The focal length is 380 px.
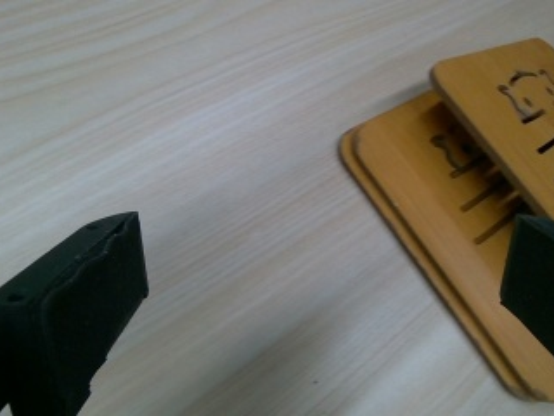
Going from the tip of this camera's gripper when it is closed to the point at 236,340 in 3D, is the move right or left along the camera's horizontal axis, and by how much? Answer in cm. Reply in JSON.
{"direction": "left", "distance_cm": 2.8}

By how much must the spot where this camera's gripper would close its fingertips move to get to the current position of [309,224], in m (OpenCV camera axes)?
(0.001, 0.000, 0.050)

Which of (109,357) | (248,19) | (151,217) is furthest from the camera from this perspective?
(248,19)

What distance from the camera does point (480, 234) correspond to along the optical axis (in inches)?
6.55

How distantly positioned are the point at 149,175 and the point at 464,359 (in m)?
0.152

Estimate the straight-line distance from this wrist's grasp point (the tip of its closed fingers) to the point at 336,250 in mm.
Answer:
50

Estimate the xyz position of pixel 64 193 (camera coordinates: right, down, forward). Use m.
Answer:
(-0.083, -0.006, 0.149)

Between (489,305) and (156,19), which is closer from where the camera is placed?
(489,305)

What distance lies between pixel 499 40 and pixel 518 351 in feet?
0.638

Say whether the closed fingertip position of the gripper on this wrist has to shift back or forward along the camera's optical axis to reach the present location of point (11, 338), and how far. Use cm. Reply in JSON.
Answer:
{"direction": "back", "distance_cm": 5.7}

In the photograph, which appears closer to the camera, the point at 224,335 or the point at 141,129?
the point at 224,335

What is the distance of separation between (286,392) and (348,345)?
0.030m

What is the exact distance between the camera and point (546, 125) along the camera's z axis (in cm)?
18.0

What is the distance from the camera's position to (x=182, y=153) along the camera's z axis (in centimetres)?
16.5

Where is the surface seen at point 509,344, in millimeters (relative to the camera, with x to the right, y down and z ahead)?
(95, 55, 149)

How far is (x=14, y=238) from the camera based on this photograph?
14.0 centimetres

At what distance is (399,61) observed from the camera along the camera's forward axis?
8.36 inches

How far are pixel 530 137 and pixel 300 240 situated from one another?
11.8 cm

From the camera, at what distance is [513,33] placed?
0.243 meters

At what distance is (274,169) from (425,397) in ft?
0.368

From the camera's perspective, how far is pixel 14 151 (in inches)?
5.98

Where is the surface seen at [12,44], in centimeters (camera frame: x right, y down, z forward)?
(-11.8, -7.3, 17.0)

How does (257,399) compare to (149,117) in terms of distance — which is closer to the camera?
(257,399)

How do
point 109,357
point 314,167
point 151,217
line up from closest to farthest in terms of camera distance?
point 109,357 < point 151,217 < point 314,167

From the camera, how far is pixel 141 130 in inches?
6.51

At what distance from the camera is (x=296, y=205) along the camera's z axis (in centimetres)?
16.6
